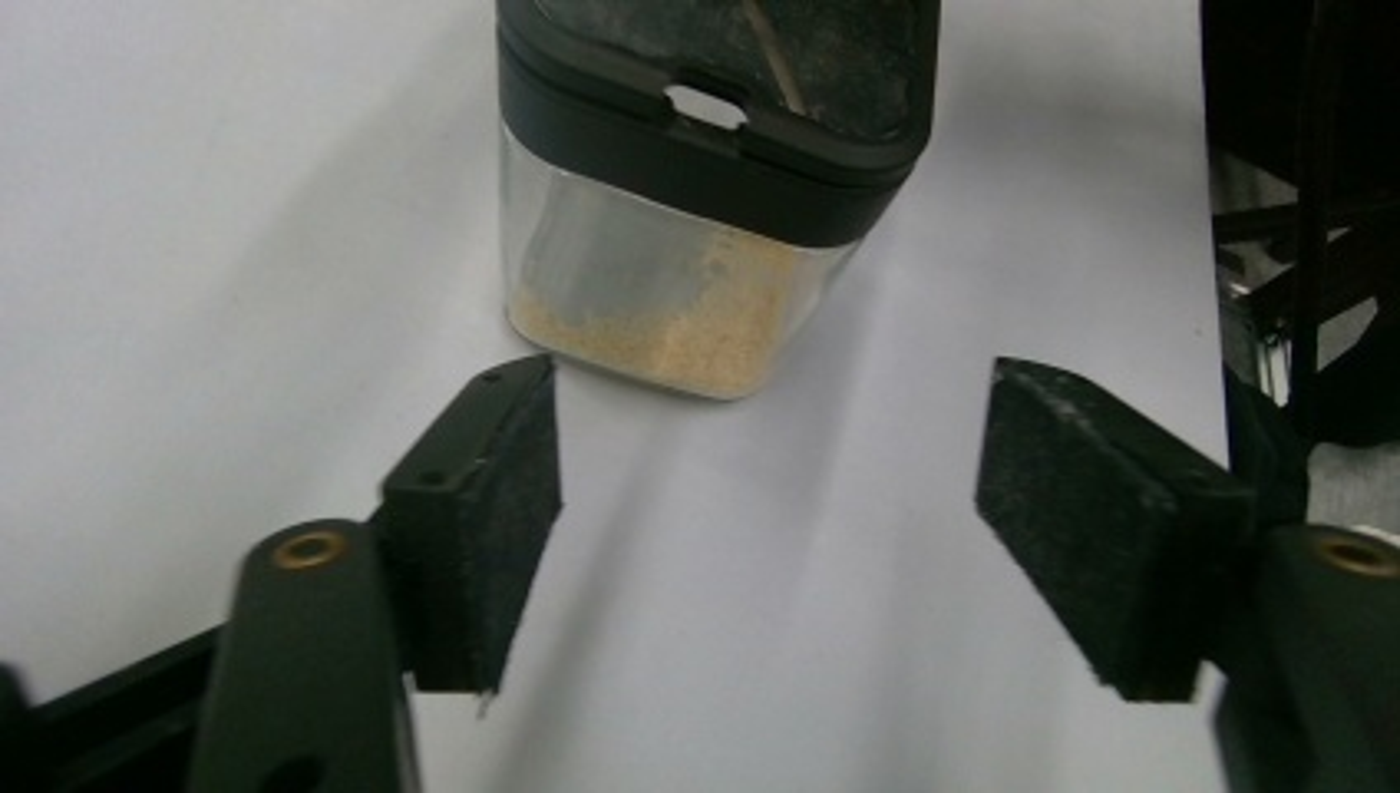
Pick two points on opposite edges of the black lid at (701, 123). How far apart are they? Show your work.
True size: about 7.2 cm
Edges: (506, 123), (929, 123)
Size in pixels = 929 - 506 = 423 px
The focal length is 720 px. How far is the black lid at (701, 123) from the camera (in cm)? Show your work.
Distance from the camera = focal length * true size / size in pixels = 720 * 7.2 / 423 = 12.3 cm
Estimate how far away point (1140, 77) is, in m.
0.301
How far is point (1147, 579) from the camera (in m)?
0.074
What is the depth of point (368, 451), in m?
0.159
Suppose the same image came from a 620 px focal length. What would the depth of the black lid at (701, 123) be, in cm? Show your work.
Distance from the camera = focal length * true size / size in pixels = 620 * 7.2 / 423 = 10.6 cm
